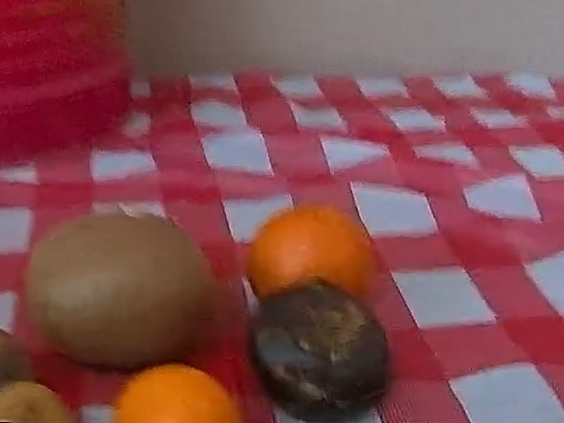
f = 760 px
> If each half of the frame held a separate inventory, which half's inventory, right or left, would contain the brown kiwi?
left
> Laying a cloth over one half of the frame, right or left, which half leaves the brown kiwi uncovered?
right
